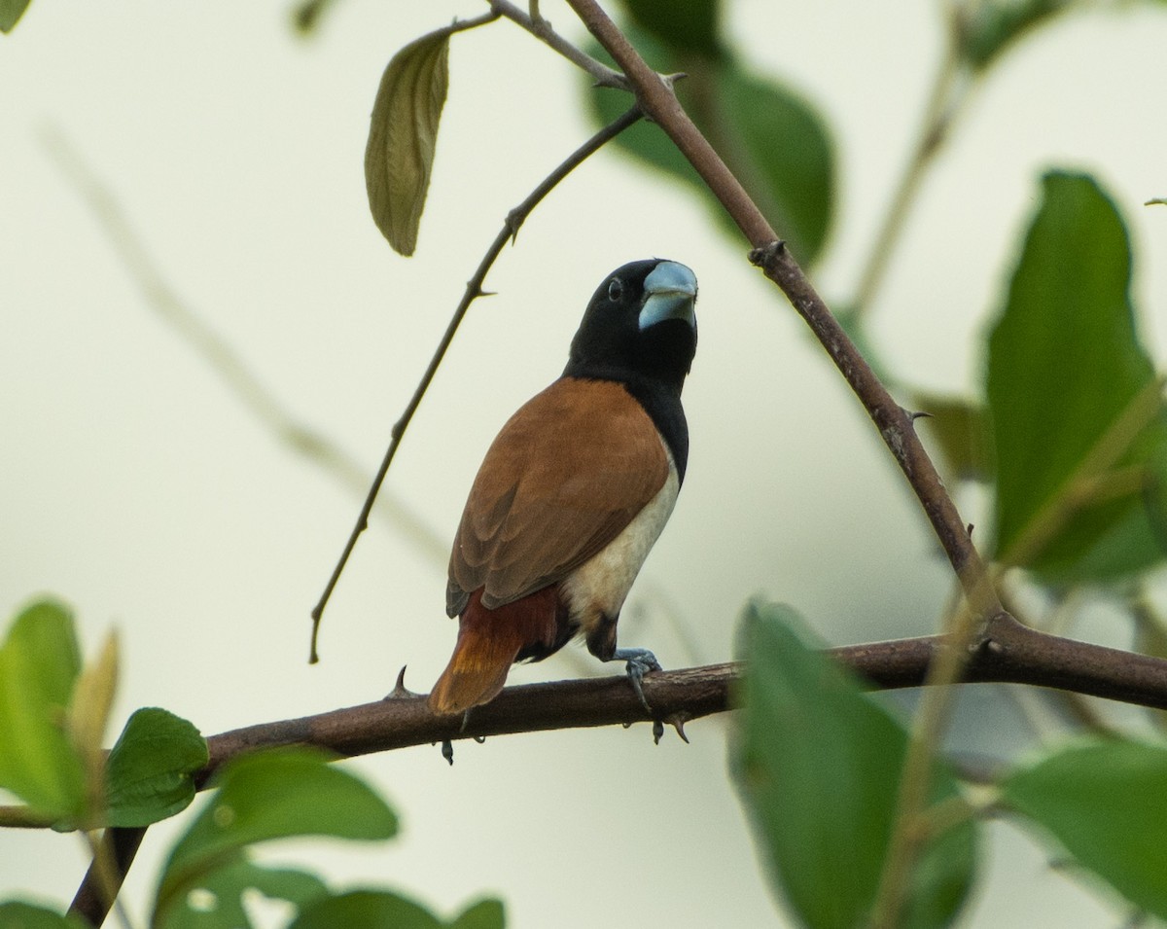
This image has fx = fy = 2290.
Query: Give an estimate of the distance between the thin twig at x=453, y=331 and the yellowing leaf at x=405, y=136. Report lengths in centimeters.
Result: 4.2
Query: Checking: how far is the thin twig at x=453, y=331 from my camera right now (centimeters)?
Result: 48.6
